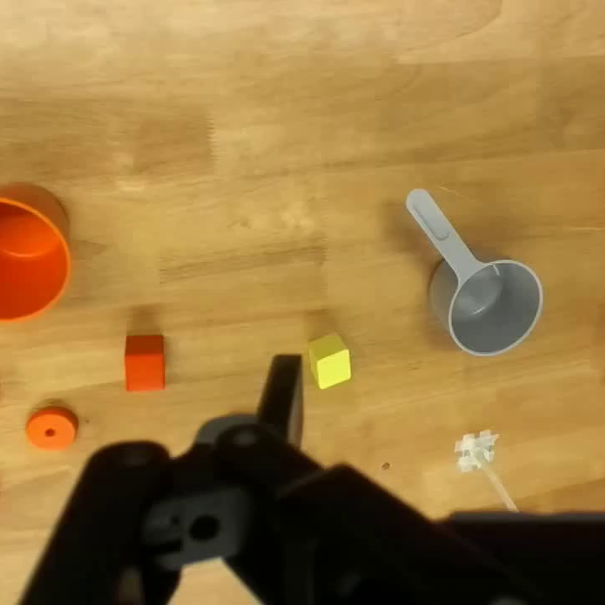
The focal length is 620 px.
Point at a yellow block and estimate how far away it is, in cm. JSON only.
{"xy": [332, 364], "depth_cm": 50.8}
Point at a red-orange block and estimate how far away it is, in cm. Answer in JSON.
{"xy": [144, 364], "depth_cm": 46.3}
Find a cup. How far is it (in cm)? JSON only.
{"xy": [510, 313], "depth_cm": 53.4}
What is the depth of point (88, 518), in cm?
9.2
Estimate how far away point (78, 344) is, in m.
0.477
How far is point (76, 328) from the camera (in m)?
0.471
